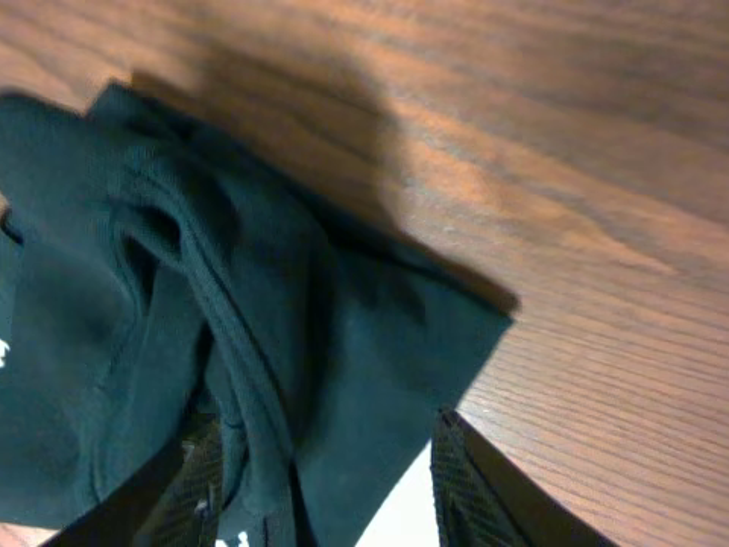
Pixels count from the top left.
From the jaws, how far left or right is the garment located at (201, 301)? Estimate: 4.0 cm left.
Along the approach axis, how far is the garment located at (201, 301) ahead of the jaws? Estimated 6.8 cm.
